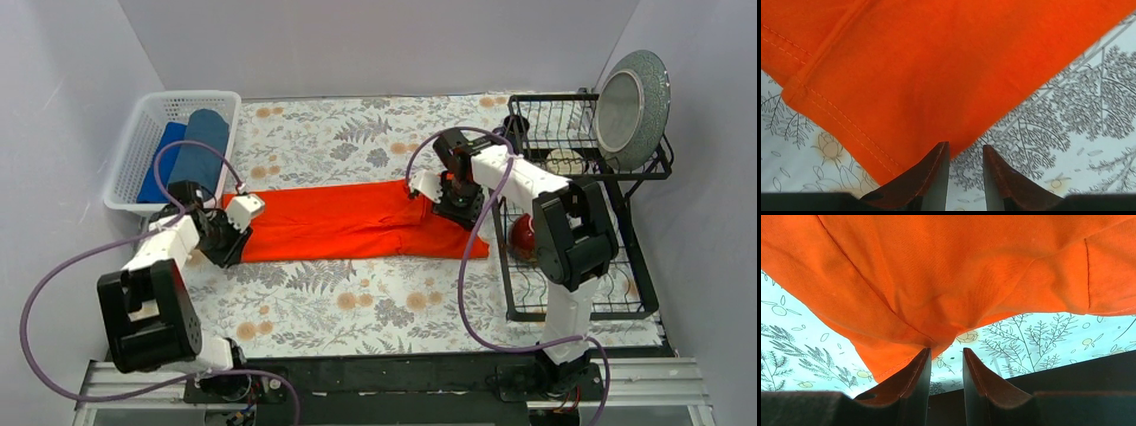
Distance from the jaw tips to the cloth at [958, 36] along the approach axis in millimetres? A rough figure will do. Reply in plain English.
Answer:
The forward offset of the cloth at [958, 36] from the gripper's fingertips along the gripper's axis is 35 millimeters.
Please check if the fingers are aligned to the cloth at [958, 36] within 20 millimeters.
Answer:
no
